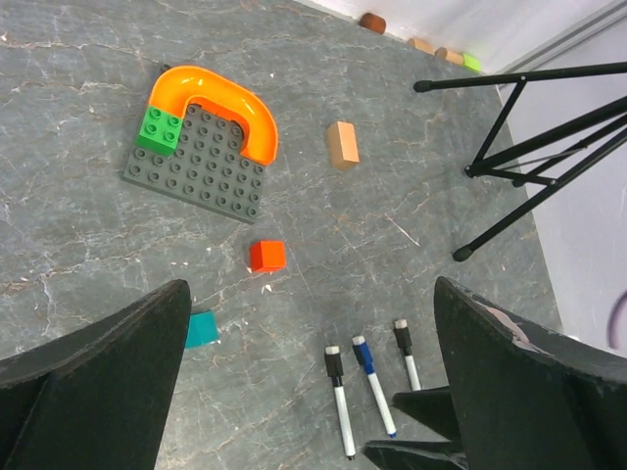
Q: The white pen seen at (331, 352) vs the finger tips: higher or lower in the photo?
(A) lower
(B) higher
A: A
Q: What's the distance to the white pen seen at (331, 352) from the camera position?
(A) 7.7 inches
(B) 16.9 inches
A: B
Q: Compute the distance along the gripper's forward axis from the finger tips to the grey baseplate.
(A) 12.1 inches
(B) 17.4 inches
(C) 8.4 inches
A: C
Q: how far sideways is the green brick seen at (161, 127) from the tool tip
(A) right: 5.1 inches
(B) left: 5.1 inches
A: B
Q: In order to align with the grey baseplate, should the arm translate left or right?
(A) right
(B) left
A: B
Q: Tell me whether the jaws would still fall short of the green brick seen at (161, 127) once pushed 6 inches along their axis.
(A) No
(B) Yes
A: B
